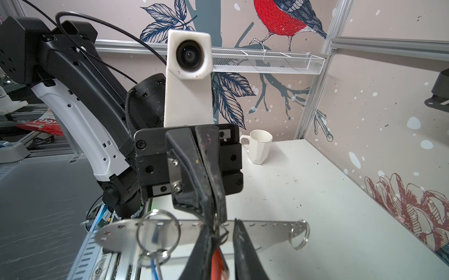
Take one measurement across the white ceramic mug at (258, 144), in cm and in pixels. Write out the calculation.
Real size ≈ 10.9 cm
Edge pixels: (251, 131), (266, 157)
Size in the image = √((266 − 251)² + (157 − 131)²) = 30 px
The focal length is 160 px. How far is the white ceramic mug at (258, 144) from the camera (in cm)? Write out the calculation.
Distance from the camera = focal length × real size / size in the image = 160 × 10.9 / 30 = 58.1 cm
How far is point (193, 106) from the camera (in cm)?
15.2
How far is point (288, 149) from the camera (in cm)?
72.7
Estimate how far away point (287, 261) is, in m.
0.365
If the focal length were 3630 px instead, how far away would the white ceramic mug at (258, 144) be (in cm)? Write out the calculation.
Distance from the camera = focal length × real size / size in the image = 3630 × 10.9 / 30 = 1318.9 cm
